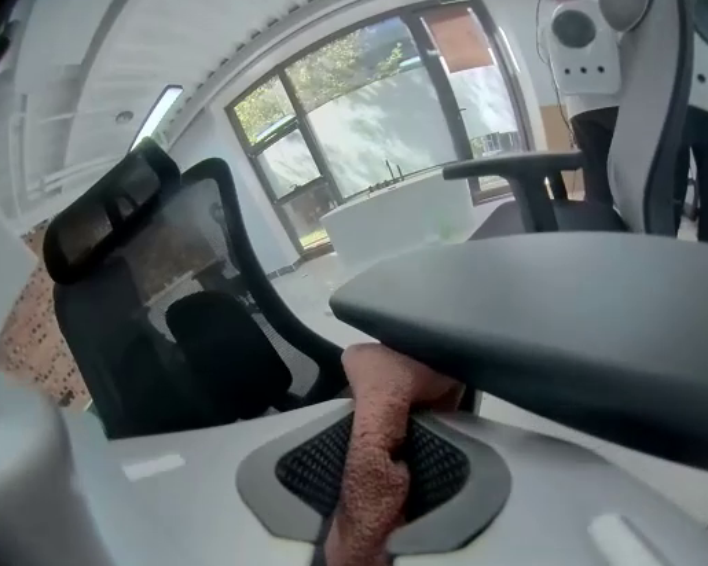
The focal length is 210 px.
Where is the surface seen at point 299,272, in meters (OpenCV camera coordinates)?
(-0.778, -0.148, 2.914)

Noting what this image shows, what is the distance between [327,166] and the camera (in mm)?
2548

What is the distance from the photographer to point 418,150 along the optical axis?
7.126 feet

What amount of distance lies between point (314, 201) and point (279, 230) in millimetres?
675

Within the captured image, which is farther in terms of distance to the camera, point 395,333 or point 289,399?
point 289,399

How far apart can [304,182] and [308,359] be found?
2889 mm

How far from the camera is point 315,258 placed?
10.451 ft

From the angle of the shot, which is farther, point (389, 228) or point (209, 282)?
point (389, 228)

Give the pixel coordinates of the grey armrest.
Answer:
(571,337)

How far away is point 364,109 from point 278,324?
2.789 meters

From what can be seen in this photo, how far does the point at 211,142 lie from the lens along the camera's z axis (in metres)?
2.434

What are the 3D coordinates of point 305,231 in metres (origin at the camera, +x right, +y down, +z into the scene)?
(-0.731, -0.779, 3.096)

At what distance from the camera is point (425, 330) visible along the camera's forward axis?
0.092 metres

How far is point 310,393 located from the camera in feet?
1.148

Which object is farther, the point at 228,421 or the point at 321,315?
the point at 321,315

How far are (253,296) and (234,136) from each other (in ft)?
11.161

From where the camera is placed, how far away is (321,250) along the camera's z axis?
10.402ft

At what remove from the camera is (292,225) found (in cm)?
311.0

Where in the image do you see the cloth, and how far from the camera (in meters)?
(377,425), 0.077 meters
